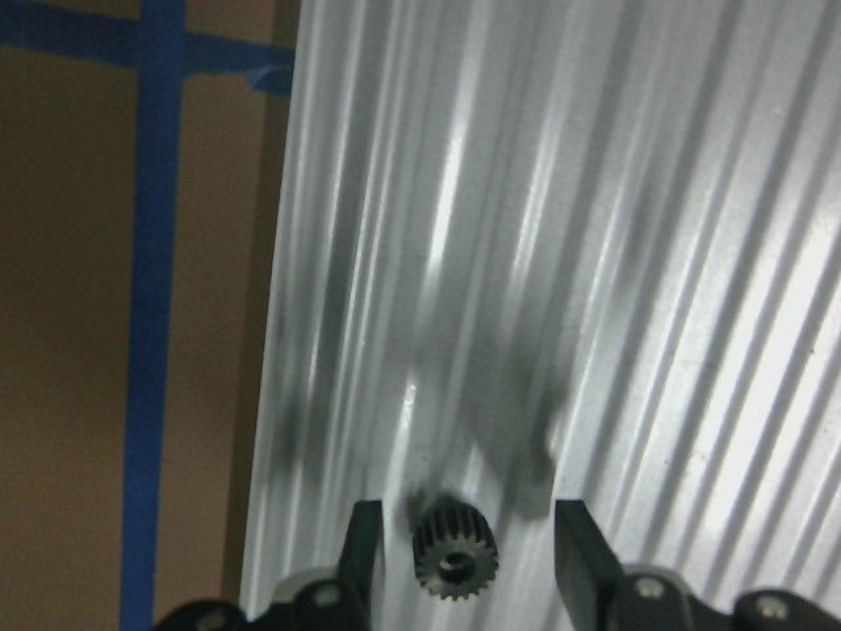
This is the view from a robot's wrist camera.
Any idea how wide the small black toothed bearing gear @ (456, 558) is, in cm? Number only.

2.1

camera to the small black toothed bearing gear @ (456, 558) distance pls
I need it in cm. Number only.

15.7

